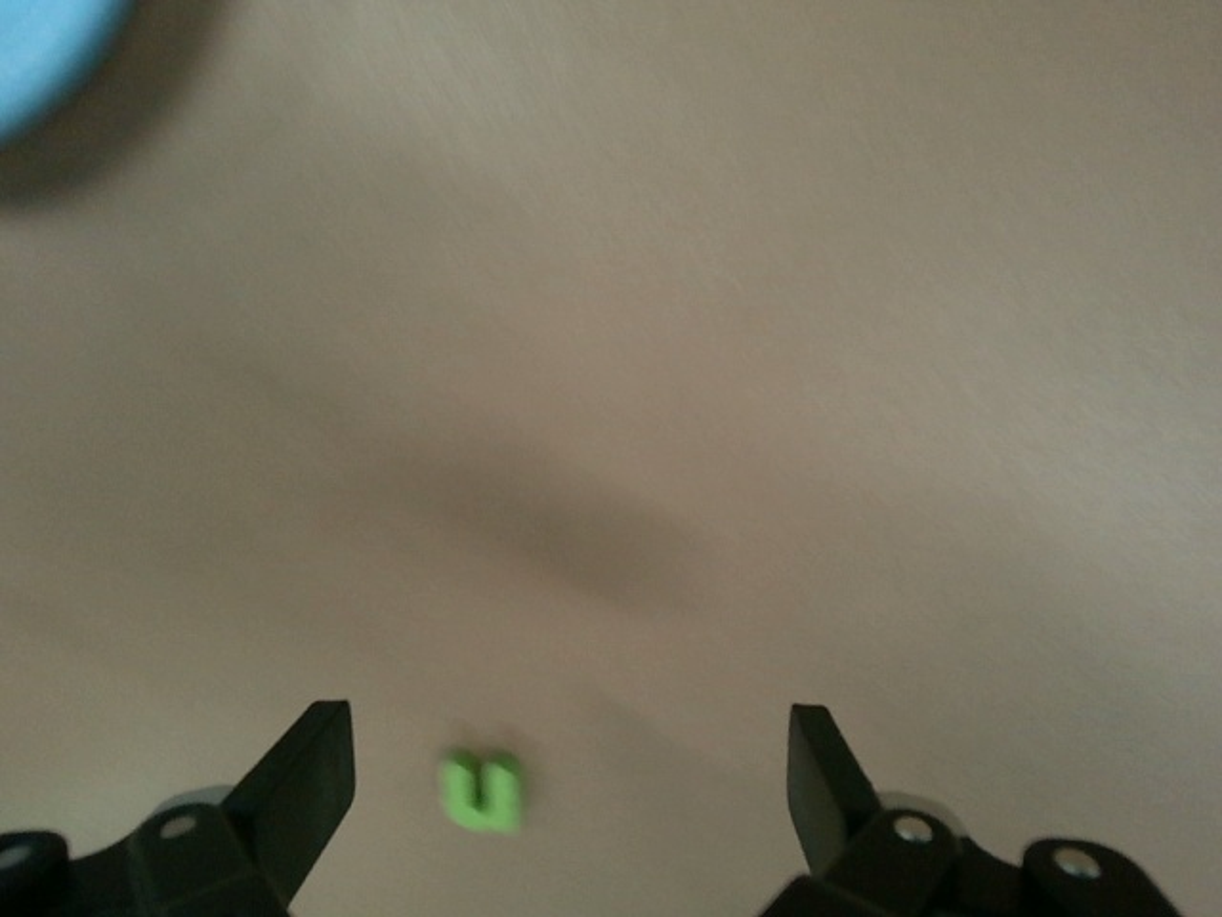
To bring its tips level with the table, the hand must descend 7 cm.
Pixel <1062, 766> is 0 cm above the table.
